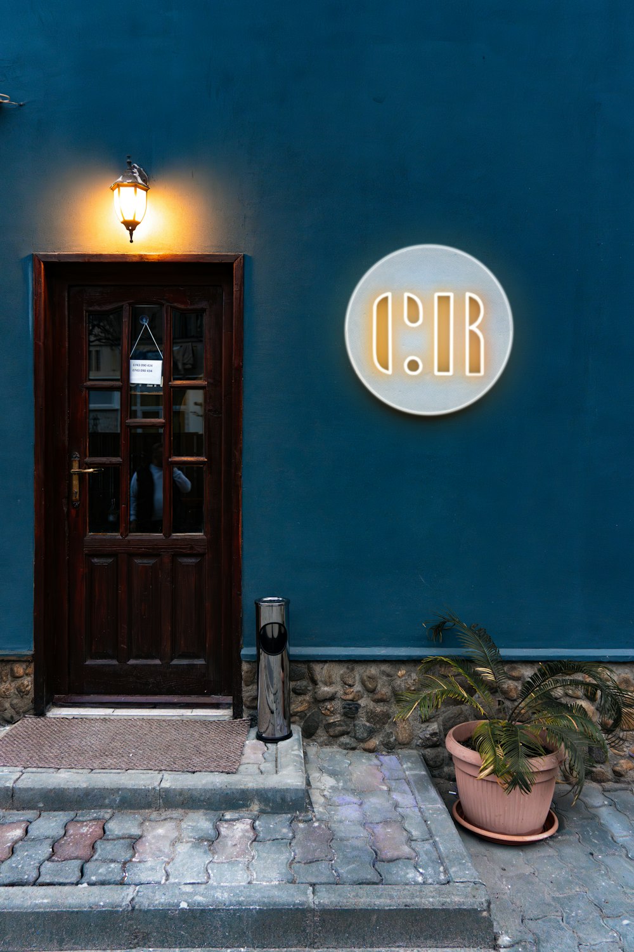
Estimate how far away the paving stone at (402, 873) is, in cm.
288.7
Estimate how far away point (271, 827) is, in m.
3.223
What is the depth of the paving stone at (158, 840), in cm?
308.8
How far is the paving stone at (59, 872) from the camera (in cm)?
284.6
